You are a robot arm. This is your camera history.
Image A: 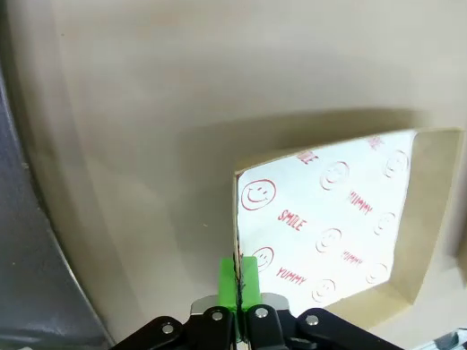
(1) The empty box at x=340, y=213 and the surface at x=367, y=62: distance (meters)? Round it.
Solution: 0.09 metres
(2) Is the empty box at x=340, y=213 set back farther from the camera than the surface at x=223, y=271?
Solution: Yes
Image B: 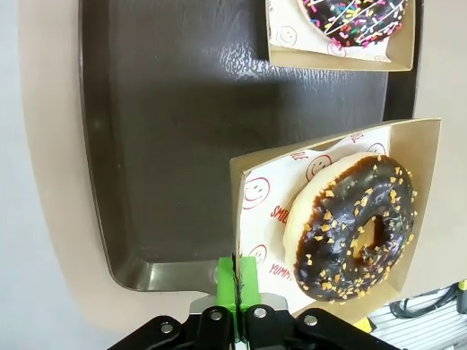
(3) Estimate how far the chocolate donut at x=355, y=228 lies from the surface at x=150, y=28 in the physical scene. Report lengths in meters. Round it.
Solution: 0.21 metres
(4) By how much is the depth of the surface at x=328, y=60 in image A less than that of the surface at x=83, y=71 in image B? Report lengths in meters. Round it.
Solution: 0.07 metres
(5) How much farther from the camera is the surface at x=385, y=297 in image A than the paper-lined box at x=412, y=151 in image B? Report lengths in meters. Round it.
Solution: 0.04 metres
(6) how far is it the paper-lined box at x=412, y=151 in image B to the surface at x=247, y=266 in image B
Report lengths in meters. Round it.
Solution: 0.13 metres
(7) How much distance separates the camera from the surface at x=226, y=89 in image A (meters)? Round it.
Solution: 0.16 metres
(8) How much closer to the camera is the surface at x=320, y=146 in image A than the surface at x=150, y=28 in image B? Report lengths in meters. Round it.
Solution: 0.08 metres
